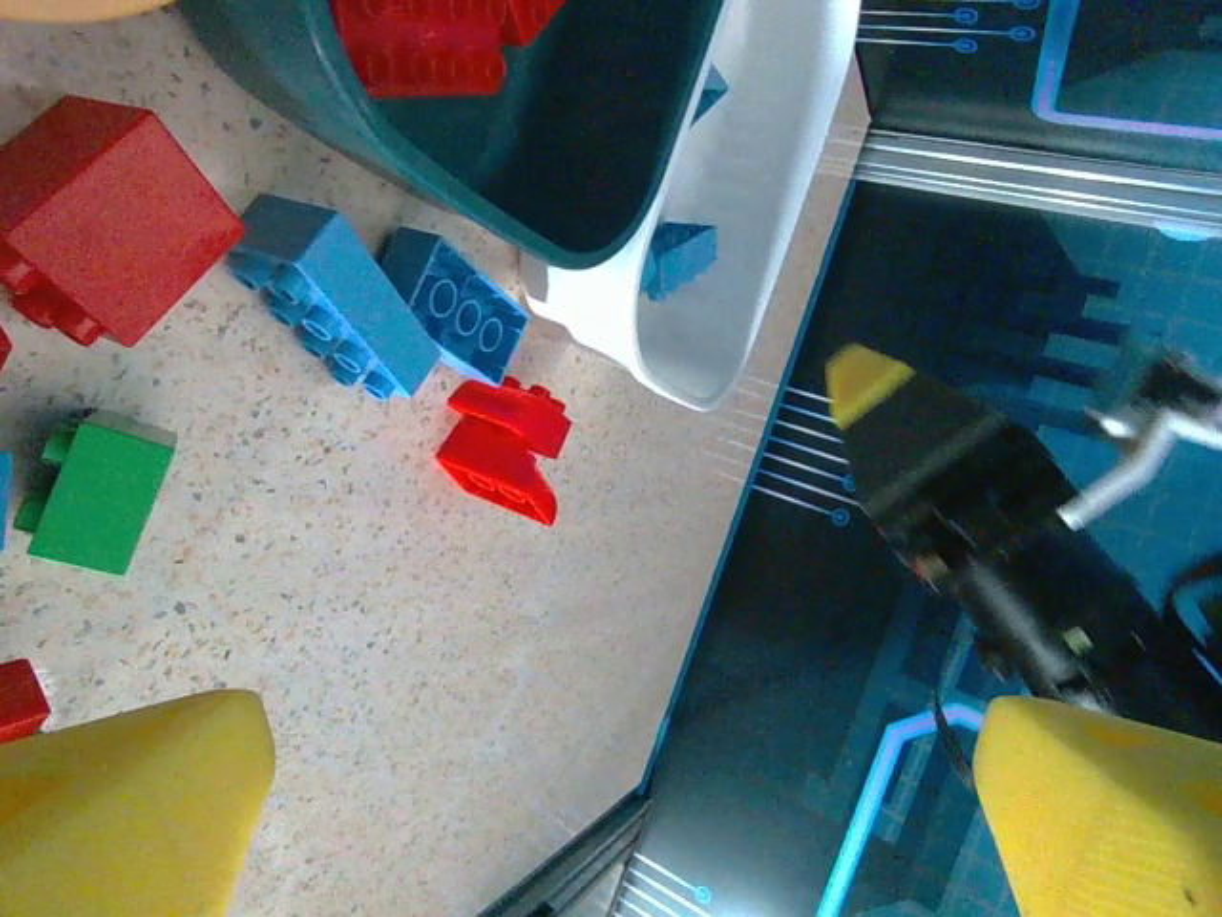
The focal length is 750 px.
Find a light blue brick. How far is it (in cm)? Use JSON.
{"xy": [302, 256], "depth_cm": 18.9}
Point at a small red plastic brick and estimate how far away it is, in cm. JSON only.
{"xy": [23, 702], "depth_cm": 16.8}
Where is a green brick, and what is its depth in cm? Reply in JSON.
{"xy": [111, 459], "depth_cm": 16.4}
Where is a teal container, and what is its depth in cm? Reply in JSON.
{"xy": [554, 163], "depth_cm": 27.0}
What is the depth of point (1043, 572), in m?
0.277
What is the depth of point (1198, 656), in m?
0.265
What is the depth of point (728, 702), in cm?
79.1
